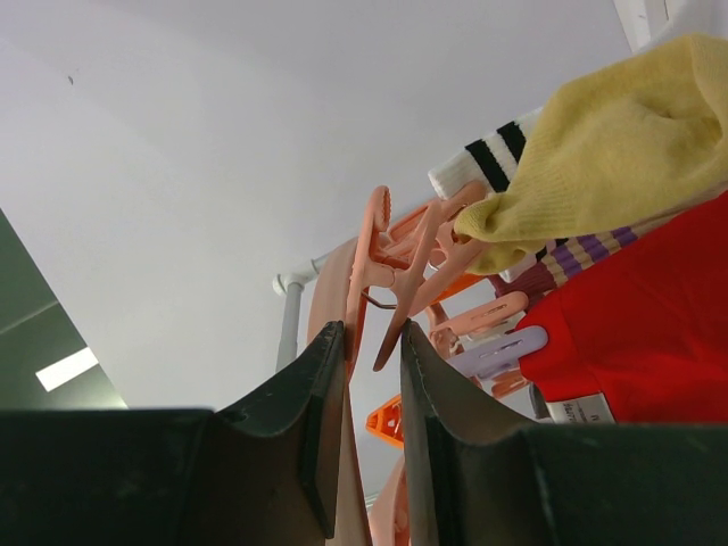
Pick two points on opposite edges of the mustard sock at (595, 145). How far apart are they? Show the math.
Actual size ≈ 6.3 cm
Edges: (570, 82), (627, 226)
Size in the image = √((627 − 570)² + (226 − 82)²) = 155 px
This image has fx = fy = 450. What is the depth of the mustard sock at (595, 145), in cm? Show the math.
Depth = focal length × actual size / size in the image = 450 × 6.3 / 155 = 18.3 cm
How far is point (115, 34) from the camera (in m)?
0.618
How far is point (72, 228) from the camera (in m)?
0.720
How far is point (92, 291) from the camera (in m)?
0.755
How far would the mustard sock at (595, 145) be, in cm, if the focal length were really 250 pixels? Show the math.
Depth = focal length × actual size / size in the image = 250 × 6.3 / 155 = 10.2 cm
